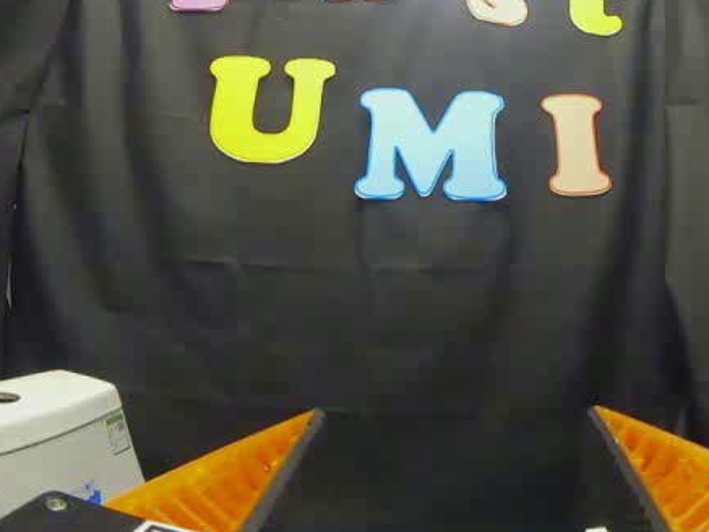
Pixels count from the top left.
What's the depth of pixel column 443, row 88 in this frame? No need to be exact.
roughly 1.18 m

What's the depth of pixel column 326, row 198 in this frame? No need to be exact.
roughly 1.17 m

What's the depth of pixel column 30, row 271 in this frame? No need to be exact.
roughly 1.14 m

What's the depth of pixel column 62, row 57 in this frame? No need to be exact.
roughly 1.20 m

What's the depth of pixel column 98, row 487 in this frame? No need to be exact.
roughly 0.56 m

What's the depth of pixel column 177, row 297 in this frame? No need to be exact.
roughly 1.18 m

